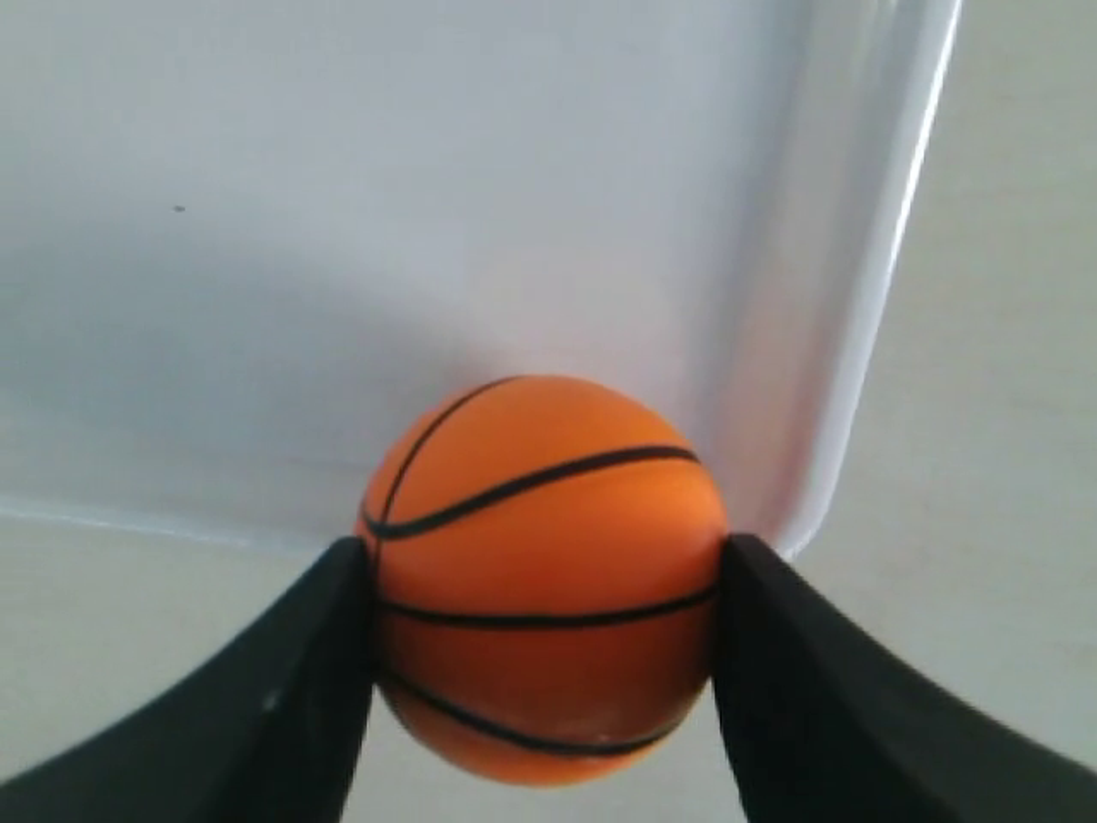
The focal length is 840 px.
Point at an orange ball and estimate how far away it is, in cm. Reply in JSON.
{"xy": [542, 527], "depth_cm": 10.1}
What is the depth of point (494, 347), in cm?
15.6
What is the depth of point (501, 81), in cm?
13.4
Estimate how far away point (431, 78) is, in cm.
13.5
